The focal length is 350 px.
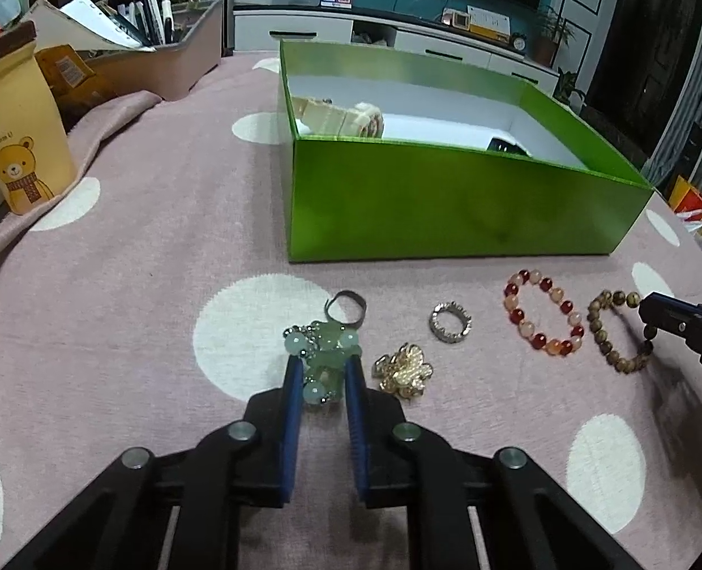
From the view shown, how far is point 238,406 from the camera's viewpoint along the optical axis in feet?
0.424

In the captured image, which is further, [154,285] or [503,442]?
[154,285]

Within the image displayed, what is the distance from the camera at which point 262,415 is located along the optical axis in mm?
84

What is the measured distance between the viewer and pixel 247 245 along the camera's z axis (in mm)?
185

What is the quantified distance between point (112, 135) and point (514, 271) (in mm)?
353

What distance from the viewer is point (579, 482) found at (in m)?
0.123

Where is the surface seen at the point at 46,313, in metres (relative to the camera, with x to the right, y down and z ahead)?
(-0.160, 0.017, 0.131)

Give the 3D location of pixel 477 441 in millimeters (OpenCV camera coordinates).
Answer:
(57, 68, 135)

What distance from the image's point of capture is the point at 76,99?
0.759ft

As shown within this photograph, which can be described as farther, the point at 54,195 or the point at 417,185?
the point at 54,195

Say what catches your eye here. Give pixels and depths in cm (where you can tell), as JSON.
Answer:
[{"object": "open green box", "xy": [436, 200], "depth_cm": 16.4}, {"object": "yellow bear carton", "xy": [20, 144]}, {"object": "pale green bead bracelet", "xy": [322, 347]}, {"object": "gold flower brooch", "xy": [405, 370], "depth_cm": 14.0}, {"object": "silver ring", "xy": [450, 321]}, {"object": "dark ring", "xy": [348, 307]}]

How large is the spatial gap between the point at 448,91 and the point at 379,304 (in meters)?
0.266

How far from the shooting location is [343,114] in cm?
22.2

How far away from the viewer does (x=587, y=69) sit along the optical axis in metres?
1.909

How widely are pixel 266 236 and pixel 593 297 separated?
8.90 inches

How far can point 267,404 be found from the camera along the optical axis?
8.9 centimetres

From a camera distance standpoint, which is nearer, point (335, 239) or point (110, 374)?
point (110, 374)

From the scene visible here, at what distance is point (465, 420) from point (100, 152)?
1.078 ft
